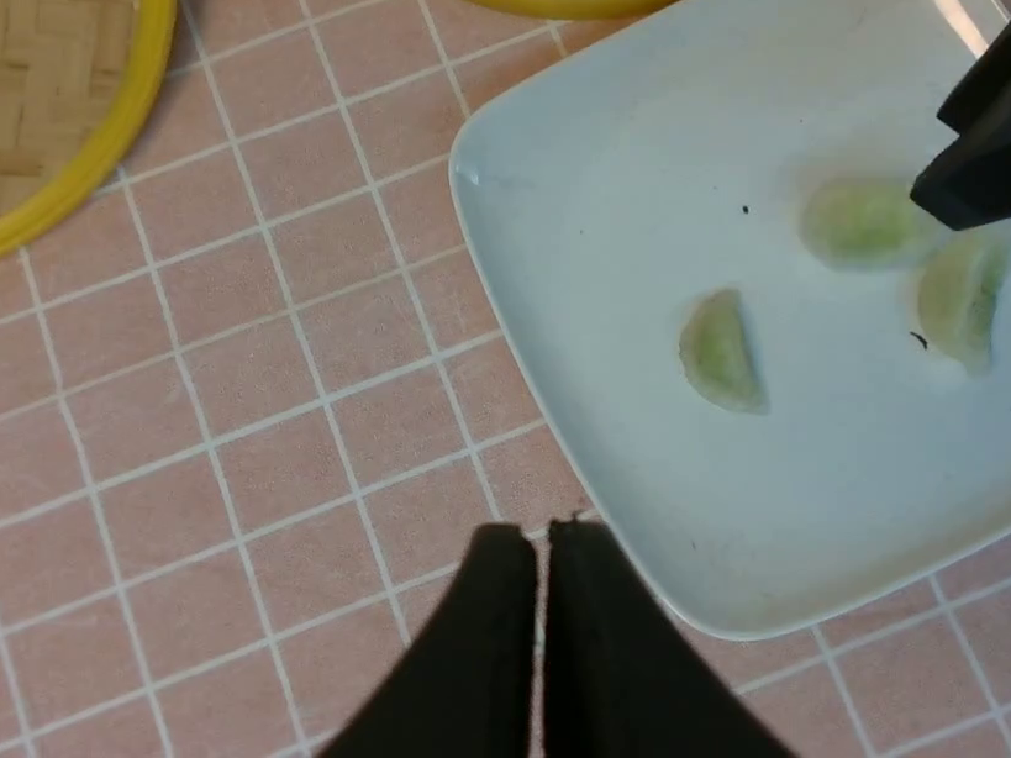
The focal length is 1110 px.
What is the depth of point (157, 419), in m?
0.438
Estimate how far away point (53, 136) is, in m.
0.459
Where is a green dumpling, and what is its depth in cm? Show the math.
Location: (716, 361)
Endpoints: (703, 301), (731, 409)
Span in pixels = sqrt((731 - 703)^2 + (409 - 301)^2) = 112 px
Physical span: about 4.4 cm
Distance from the camera = focal length * physical span / span in pixels = 1110 * 4.4 / 112 = 43.6 cm
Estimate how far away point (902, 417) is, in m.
0.423
